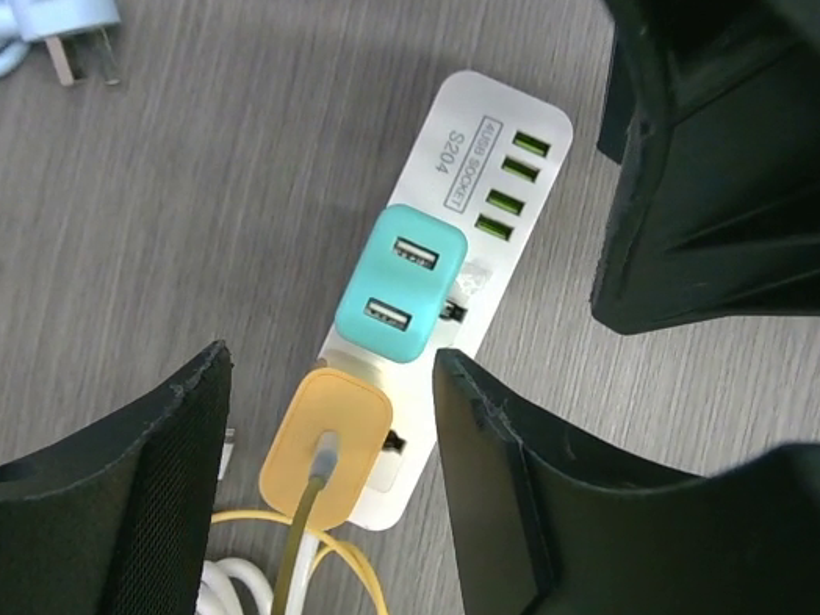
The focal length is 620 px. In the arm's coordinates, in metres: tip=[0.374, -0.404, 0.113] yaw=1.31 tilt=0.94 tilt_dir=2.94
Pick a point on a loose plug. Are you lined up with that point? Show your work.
Loose plug: pixel (60, 28)
Where the gripper would land, going straight down: (352, 346)
Offset right in the picture: about -0.104 m
Offset up in the picture: about 0.112 m
Picture right, in the arm's axes = (cos(yaw), sin(yaw)) = (cos(1.31), sin(1.31)) = (0.258, 0.966)
Picture up, in the arm's axes = (-sin(yaw), cos(yaw)) = (-0.966, 0.258)
Move = offset right * picture right + offset up * picture up = -0.104 * (0.258, 0.966) + 0.112 * (-0.966, 0.258) = (-0.135, -0.072) m
Goal = tip + move = (0.374, -0.404) + (-0.135, -0.072) = (0.239, -0.476) m
Length of the move = sqrt((-0.135)^2 + (-0.072)^2) = 0.153 m
Lined up (within 0.02 m)? 0.153 >= 0.02, so no
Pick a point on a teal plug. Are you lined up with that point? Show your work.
Teal plug: pixel (396, 294)
Where the gripper would land, going straight down: (352, 346)
Offset right in the picture: about 0.015 m
Offset up in the picture: about 0.015 m
Picture right, in the arm's axes = (cos(yaw), sin(yaw)) = (cos(1.31), sin(1.31)) = (0.258, 0.966)
Picture up, in the arm's axes = (-sin(yaw), cos(yaw)) = (-0.966, 0.258)
Move = offset right * picture right + offset up * picture up = 0.015 * (0.258, 0.966) + 0.015 * (-0.966, 0.258) = (-0.011, 0.018) m
Goal = tip + move = (0.374, -0.404) + (-0.011, 0.018) = (0.363, -0.386) m
Length of the move = sqrt((-0.011)^2 + 0.018^2) = 0.021 m
Lined up (within 0.02 m)? 0.021 >= 0.02, so no
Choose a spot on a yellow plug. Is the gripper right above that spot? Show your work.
Yellow plug: pixel (324, 429)
Where the gripper would land, going straight down: (352, 346)
Offset right in the picture: about -0.005 m
Offset up in the picture: about -0.021 m
Picture right, in the arm's axes = (cos(yaw), sin(yaw)) = (cos(1.31), sin(1.31)) = (0.258, 0.966)
Picture up, in the arm's axes = (-sin(yaw), cos(yaw)) = (-0.966, 0.258)
Move = offset right * picture right + offset up * picture up = -0.005 * (0.258, 0.966) + (-0.021) * (-0.966, 0.258) = (0.019, -0.010) m
Goal = tip + move = (0.374, -0.404) + (0.019, -0.010) = (0.393, -0.414) m
Length of the move = sqrt(0.019^2 + (-0.010)^2) = 0.021 m
Lined up (within 0.02 m)? 0.021 >= 0.02, so no
